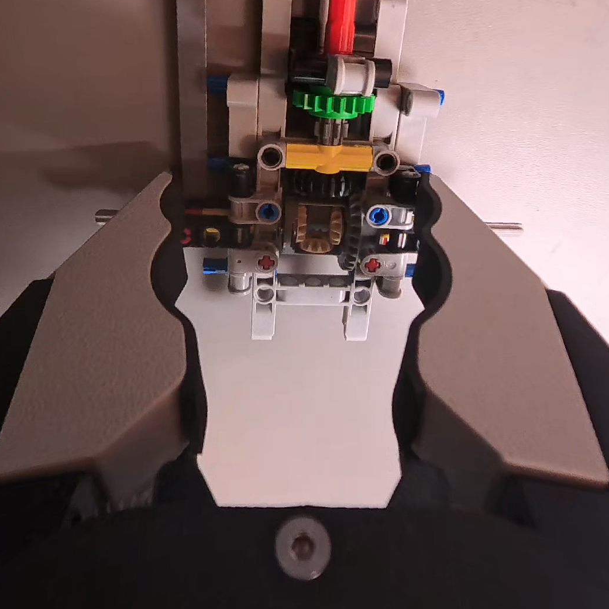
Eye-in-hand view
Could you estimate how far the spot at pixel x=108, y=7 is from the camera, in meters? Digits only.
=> 0.117
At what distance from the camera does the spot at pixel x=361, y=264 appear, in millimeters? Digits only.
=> 143
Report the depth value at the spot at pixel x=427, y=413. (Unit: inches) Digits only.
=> 2.9
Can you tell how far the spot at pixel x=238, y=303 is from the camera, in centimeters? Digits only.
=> 18.0
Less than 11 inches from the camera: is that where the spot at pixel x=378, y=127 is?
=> Yes
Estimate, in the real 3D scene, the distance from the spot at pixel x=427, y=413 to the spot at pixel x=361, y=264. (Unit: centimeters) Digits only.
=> 7.4
